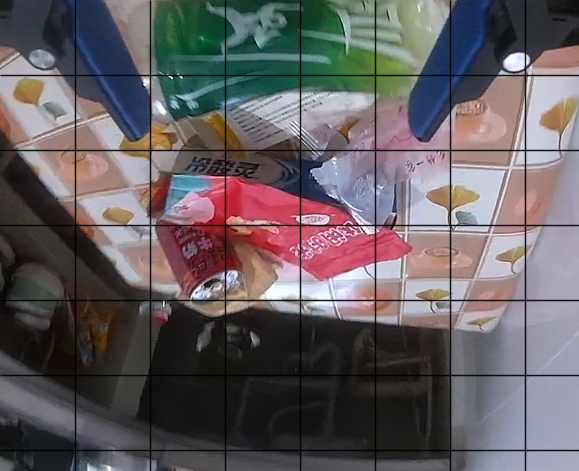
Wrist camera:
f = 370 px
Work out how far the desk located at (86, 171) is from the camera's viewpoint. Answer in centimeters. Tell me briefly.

35.8 centimetres or so.

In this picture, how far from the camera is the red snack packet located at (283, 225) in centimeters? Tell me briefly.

That's 31.2 centimetres.

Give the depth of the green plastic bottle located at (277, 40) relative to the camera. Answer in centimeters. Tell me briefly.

14.3 centimetres, roughly.

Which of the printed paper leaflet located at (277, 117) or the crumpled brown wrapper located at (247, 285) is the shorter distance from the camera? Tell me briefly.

The printed paper leaflet.

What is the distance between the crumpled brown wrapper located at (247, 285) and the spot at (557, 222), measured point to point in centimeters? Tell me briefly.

About 33.5 centimetres.

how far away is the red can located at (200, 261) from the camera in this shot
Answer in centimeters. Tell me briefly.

The depth is 32.2 centimetres.

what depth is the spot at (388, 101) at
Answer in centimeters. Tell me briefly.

Roughly 22.4 centimetres from the viewpoint.

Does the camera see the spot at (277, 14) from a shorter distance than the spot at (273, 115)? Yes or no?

Yes.

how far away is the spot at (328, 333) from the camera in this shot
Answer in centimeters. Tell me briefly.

It's roughly 143.3 centimetres from the lens.

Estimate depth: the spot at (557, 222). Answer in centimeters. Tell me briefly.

31.3 centimetres, roughly.

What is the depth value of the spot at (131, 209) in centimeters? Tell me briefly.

Depth: 40.2 centimetres.

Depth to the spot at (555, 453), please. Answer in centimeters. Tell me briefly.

Close to 26.0 centimetres.

